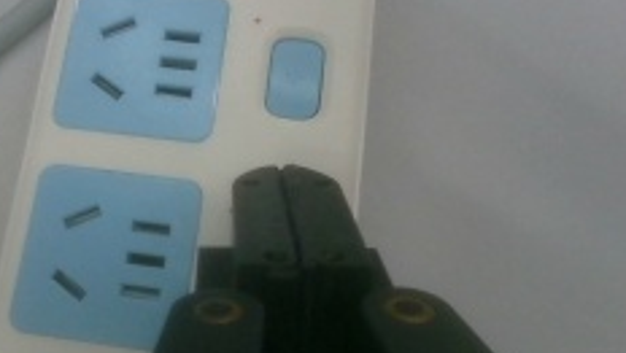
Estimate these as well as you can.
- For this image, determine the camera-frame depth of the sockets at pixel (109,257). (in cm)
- I'd estimate 11.0 centimeters.
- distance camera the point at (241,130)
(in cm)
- Looks like 12.0 centimeters.
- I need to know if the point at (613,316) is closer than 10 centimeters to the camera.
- no
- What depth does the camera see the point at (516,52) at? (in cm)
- Around 16.3 centimeters.
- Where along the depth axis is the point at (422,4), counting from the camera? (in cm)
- The point at (422,4) sits about 16.4 centimeters away.
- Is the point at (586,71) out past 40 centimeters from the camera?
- no
